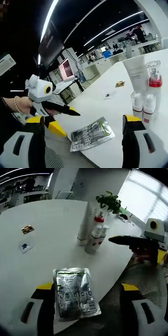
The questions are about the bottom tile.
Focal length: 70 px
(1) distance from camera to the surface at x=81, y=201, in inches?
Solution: 41.9 in.
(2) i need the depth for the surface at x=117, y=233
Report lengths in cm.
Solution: 54.5 cm.
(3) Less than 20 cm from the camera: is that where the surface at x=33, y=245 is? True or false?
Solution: False.
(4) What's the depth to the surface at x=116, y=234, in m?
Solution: 0.517 m.
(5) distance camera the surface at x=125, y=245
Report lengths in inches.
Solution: 17.5 in.
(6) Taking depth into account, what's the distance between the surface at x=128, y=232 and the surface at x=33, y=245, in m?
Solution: 0.848 m.
